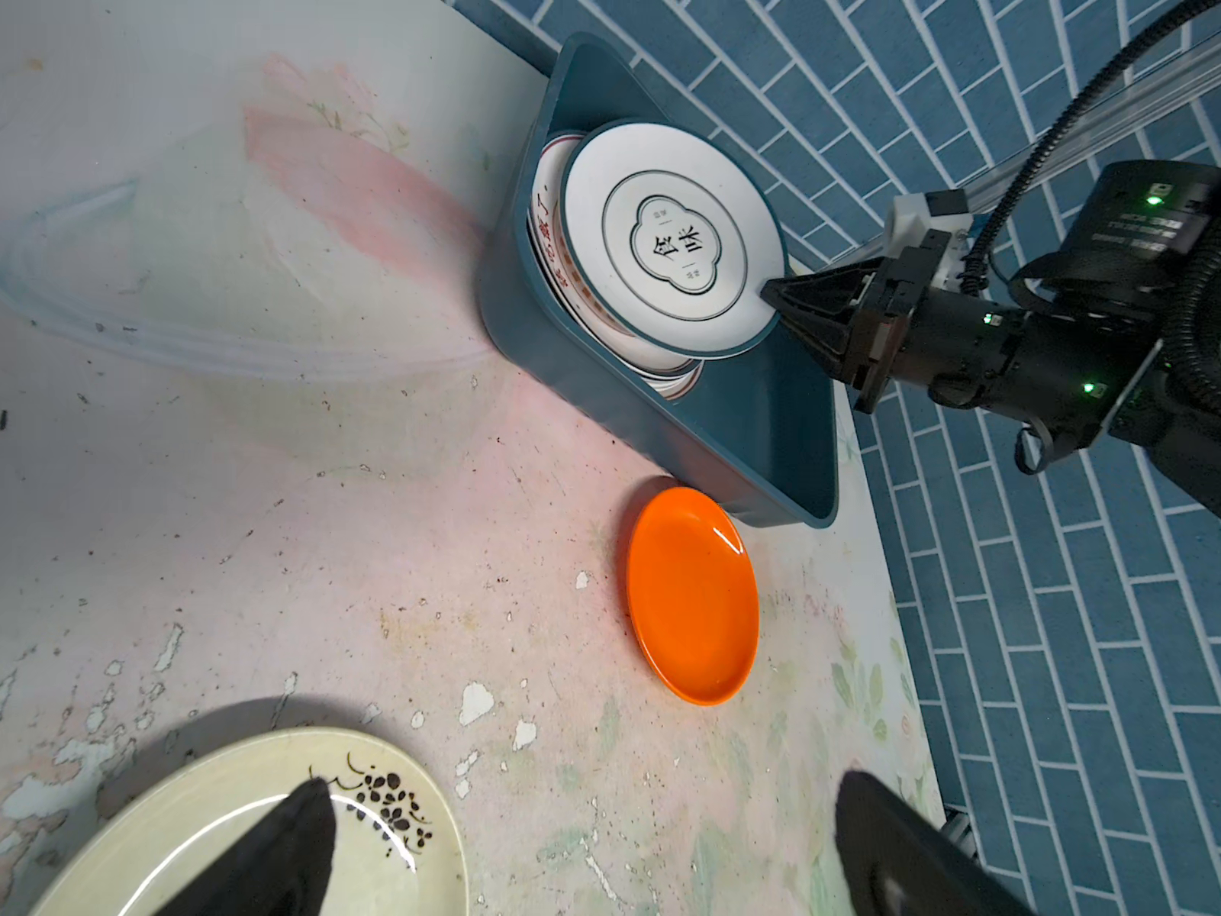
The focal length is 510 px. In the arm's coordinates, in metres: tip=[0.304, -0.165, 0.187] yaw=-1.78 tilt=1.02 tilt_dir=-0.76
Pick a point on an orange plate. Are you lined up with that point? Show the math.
Orange plate: at (691, 577)
Where the gripper would land if lowered straight down: (316, 748)
Gap right in the picture ~ 0.257 m
Gap up in the picture ~ 0.101 m
Picture right, in the arm's axes = (cos(yaw), sin(yaw)) = (cos(-1.78), sin(-1.78)) = (-0.208, -0.978)
Picture up, in the arm's axes = (-sin(yaw), cos(yaw)) = (0.978, -0.208)
Move = gap right * picture right + gap up * picture up = 0.257 * (-0.208, -0.978) + 0.101 * (0.978, -0.208) = (0.045, -0.272) m
New position = tip + move = (0.304, -0.165) + (0.045, -0.272) = (0.349, -0.437) m
Length of the move = sqrt(0.045**2 + (-0.272)**2) = 0.276 m
Lined up (within 0.02 m)? 0.276 >= 0.02, so no
